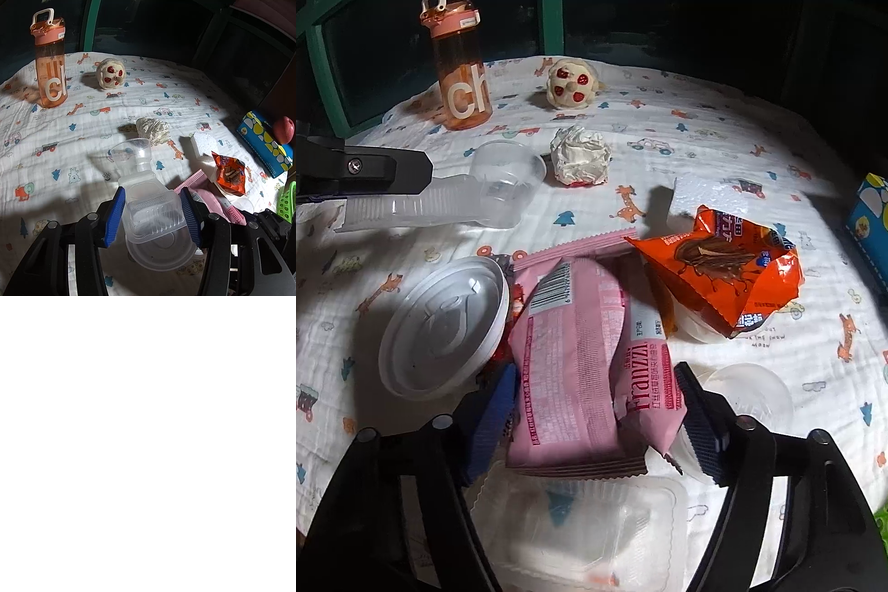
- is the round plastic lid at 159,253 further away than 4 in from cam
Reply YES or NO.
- YES
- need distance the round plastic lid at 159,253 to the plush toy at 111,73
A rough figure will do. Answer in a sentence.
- Going straight from the round plastic lid at 159,253 to the plush toy at 111,73 covers 15 in.
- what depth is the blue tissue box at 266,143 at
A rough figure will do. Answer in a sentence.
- From the look of it, the blue tissue box at 266,143 is 12 in from the camera.
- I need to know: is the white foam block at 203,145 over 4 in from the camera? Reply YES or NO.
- YES
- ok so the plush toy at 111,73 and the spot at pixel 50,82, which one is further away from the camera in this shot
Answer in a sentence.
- When the plush toy at 111,73 and the spot at pixel 50,82 are compared by camera distance, the farther is the plush toy at 111,73.
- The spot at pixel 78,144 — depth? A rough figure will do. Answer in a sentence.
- The range from the camera to the spot at pixel 78,144 is 9 in.
